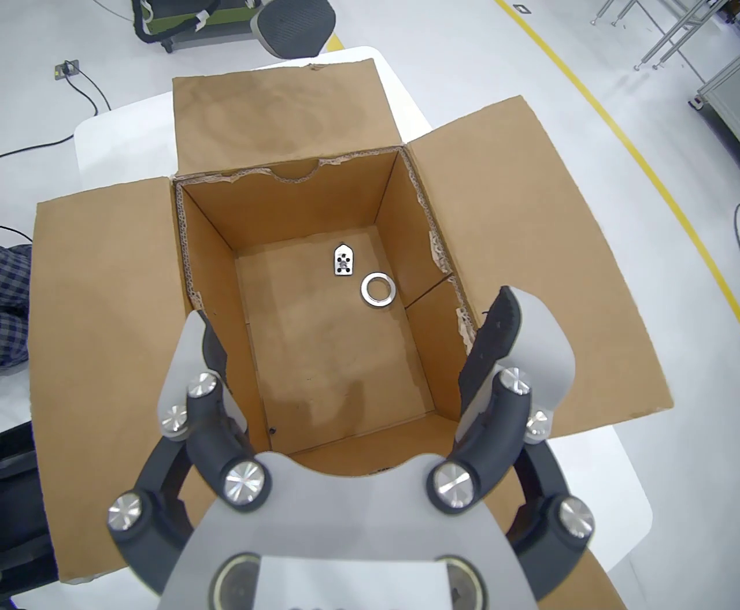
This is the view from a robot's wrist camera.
State how much farther from the camera the bracket at pixel (342, 260) is than the box at pixel (103, 276). Roughly is fine.
Answer:
18 cm
